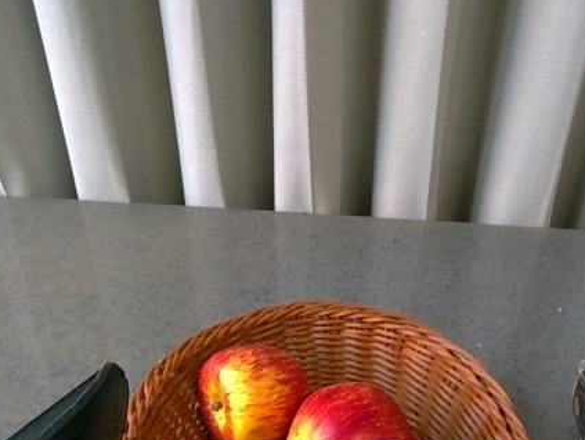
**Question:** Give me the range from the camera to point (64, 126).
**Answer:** 71.0 centimeters

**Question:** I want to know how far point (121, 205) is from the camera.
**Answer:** 74.7 centimeters

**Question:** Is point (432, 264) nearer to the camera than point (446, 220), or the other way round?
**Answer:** Point (432, 264)

